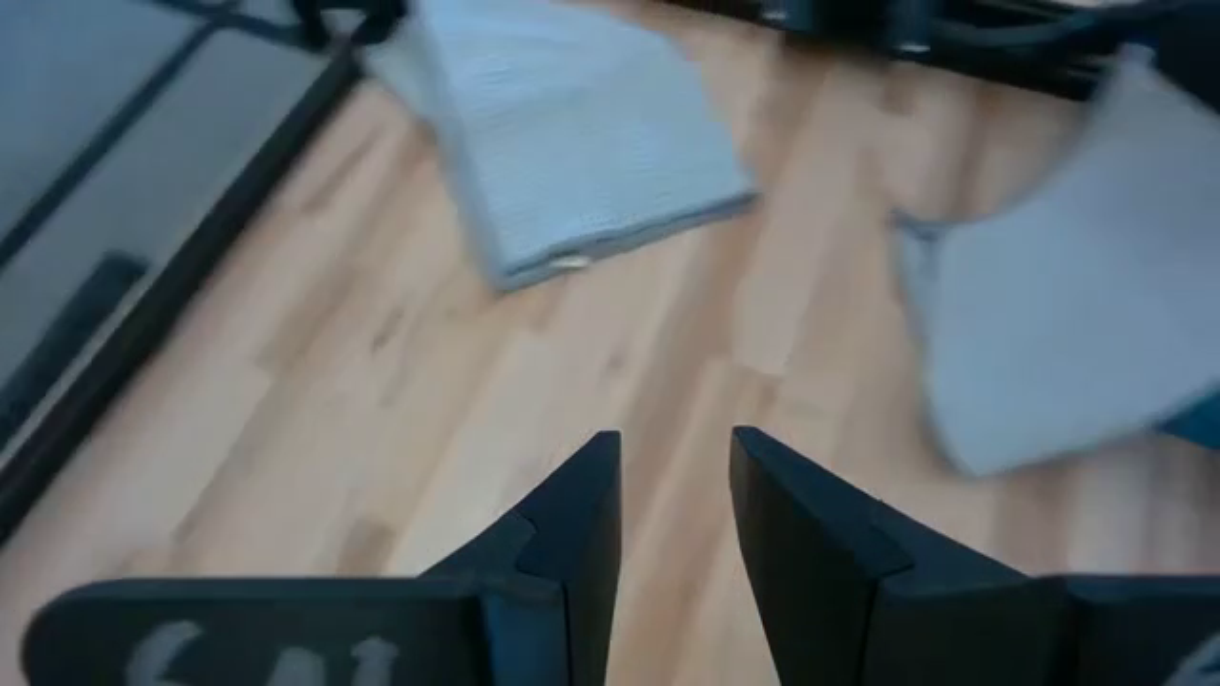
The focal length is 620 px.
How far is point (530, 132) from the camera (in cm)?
47.5
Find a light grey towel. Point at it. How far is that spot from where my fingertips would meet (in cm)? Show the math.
Where the fingertips would meet: pixel (673, 457), depth ≈ 11.0 cm
Light grey towel: pixel (557, 94), depth ≈ 48.7 cm
Forward = object depth - fingertip depth = 48.7 - 11.0 = 37.7 cm
Right of the fingertips ≈ -5.6 cm
Down from the fingertips ≈ -22.1 cm
Total distance = sqrt(forward^2 + right^2 + down^2) = sqrt(37.7^2 + (-5.6)^2 + (-22.1)^2) = 44.1 cm
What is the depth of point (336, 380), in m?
0.41
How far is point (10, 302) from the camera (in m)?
0.49
